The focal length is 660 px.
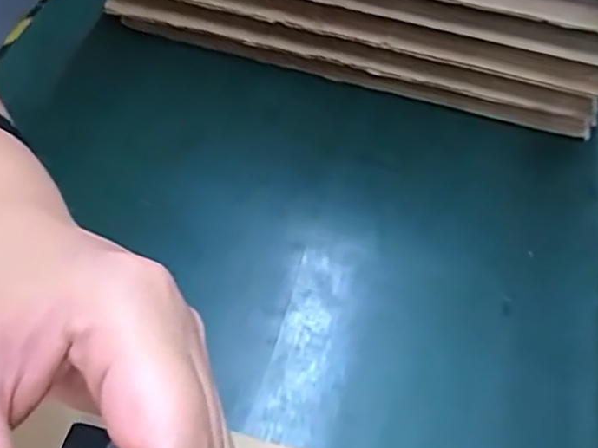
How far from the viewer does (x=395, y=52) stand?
37.7 centimetres

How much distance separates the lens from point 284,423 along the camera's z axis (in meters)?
0.282

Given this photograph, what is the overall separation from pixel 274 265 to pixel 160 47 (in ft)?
0.556

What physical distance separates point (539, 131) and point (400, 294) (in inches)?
5.65

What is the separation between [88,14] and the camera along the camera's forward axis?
401mm

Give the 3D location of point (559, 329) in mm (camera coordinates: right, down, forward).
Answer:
(125, 51, 318)

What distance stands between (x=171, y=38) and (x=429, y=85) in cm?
16.0

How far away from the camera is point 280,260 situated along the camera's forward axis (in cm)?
33.8

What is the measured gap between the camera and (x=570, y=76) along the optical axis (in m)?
0.360

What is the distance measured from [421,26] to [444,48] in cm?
1.9

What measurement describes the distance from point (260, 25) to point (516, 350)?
0.228m

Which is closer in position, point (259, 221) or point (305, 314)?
point (305, 314)

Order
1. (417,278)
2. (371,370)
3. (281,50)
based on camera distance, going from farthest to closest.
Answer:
(281,50)
(417,278)
(371,370)

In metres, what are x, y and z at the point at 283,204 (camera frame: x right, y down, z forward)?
(-0.009, -0.011, 0.363)

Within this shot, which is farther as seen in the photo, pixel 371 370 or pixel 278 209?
pixel 278 209

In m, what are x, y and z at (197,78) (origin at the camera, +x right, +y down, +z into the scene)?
(-0.063, -0.091, 0.408)

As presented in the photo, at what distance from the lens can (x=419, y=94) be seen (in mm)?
395

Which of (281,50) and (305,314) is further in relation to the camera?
(281,50)

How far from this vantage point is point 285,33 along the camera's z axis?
0.385 metres

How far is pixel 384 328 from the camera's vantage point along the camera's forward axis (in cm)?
31.5

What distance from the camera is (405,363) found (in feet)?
0.999

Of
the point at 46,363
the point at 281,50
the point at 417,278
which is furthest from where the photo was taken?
the point at 281,50

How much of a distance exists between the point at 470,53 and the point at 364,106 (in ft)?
0.229
